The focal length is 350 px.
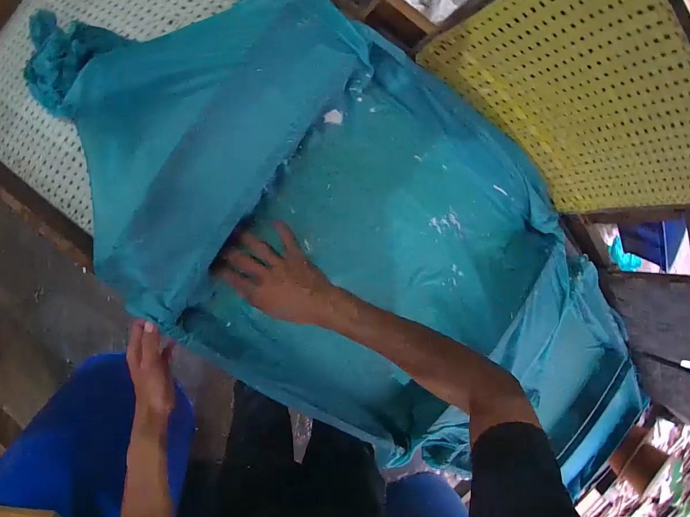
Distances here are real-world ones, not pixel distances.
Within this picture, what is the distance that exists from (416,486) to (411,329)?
1533mm

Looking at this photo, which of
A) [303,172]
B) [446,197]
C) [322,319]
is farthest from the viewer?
[446,197]

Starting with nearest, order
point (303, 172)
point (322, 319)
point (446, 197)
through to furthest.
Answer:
point (322, 319) → point (303, 172) → point (446, 197)

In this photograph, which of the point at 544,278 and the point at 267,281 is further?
the point at 544,278

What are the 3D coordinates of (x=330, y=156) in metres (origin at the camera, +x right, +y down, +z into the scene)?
(-0.018, -0.153, 0.510)

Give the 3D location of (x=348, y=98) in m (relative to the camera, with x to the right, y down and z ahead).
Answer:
(0.013, -0.234, 0.478)

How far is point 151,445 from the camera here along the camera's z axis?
0.364m

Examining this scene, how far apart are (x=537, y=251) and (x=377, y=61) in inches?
16.97

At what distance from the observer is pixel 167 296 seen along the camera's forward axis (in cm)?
41.4

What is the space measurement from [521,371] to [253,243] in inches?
22.70

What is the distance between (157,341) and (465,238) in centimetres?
51.7

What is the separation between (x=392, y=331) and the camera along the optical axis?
17.32 inches

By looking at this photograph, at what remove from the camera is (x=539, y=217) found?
1.846 feet

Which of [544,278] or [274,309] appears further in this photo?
[544,278]

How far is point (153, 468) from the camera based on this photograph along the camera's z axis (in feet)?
1.149

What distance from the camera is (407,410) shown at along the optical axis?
0.638m

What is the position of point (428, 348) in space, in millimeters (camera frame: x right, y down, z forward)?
(109, 113, 425)

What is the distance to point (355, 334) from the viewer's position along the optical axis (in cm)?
44.0

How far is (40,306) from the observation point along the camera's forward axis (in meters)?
0.987

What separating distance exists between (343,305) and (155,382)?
0.276 metres

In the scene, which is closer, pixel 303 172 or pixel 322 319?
pixel 322 319

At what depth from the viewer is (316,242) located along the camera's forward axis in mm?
531

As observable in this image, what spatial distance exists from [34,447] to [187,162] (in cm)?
84.1
